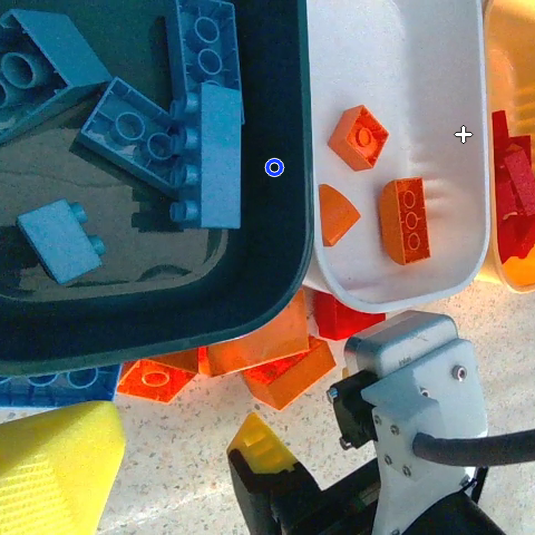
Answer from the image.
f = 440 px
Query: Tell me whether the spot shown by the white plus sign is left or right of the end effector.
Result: Right
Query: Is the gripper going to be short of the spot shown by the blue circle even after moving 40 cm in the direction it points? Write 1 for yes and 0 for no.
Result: 0
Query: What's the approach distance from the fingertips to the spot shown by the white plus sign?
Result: 27 cm
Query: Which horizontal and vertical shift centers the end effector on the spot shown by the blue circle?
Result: Left by 3 cm / up by 1 cm
